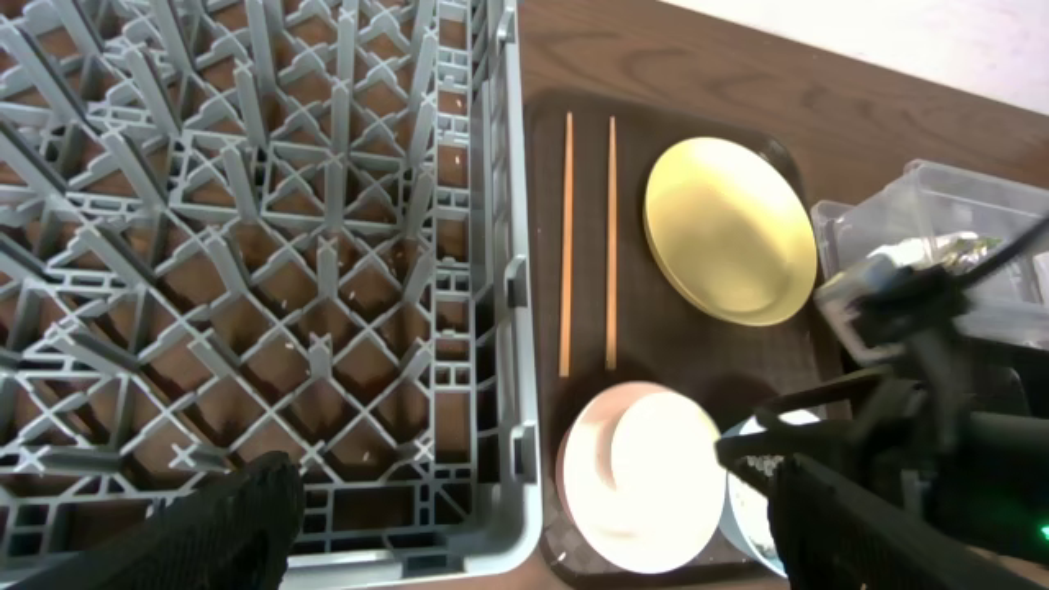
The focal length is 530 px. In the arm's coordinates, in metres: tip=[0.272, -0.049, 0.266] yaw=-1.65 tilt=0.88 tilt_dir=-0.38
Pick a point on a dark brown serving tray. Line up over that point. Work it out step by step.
Dark brown serving tray: pixel (730, 363)
Spot straight below the gripper: (380, 494)
Error right in the picture ≈ 0.279 m
Error up in the picture ≈ 0.110 m
Picture right, in the arm's axes = (cos(yaw), sin(yaw)) = (cos(-1.65), sin(-1.65)) = (-0.079, -0.997)
Picture up, in the arm's axes = (-sin(yaw), cos(yaw)) = (0.997, -0.079)
Move = error right × picture right + error up × picture up = 0.279 × (-0.079, -0.997) + 0.110 × (0.997, -0.079) = (0.088, -0.287) m
Target = tip + move = (0.272, -0.049) + (0.088, -0.287) = (0.360, -0.336) m
Length of the move = √(0.088² + (-0.287)²) = 0.300 m
Lined up to begin with (within 0.02 m)? 0.300 ≥ 0.02, so no
